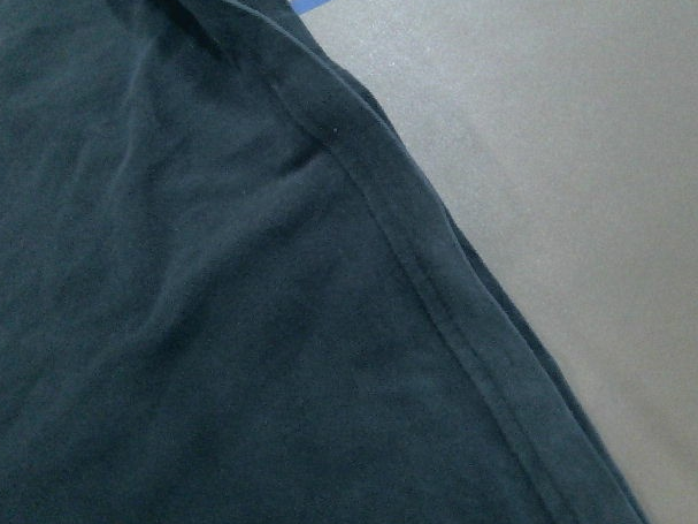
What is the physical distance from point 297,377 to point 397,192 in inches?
2.93

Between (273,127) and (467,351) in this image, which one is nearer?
(467,351)

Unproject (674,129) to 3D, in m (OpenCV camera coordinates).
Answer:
(0.119, -0.048, 0.193)

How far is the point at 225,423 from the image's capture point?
0.590ft

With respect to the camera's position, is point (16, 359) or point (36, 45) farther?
point (36, 45)

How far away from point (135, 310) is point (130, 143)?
7.5cm

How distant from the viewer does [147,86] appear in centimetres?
23.5

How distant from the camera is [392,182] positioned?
0.640 feet

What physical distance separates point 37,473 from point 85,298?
0.204ft

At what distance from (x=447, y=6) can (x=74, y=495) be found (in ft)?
0.775

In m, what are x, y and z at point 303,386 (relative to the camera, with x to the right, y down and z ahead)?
(-0.015, 0.042, 0.180)

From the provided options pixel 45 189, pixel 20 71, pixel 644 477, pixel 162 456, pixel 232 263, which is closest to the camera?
pixel 644 477

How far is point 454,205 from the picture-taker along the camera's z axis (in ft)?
0.645

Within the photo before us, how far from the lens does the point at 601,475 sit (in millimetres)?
156

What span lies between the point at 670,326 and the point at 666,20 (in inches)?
4.91

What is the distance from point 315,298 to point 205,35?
13.4cm

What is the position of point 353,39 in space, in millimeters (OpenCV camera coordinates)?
(2, -97, 230)

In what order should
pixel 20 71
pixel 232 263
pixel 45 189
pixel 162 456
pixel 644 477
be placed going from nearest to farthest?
pixel 644 477
pixel 162 456
pixel 232 263
pixel 45 189
pixel 20 71

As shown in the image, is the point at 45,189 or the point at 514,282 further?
the point at 45,189

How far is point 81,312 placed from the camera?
0.201m

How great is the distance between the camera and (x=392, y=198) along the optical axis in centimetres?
19.4

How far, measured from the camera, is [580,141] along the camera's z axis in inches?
7.76

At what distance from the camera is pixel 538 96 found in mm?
206
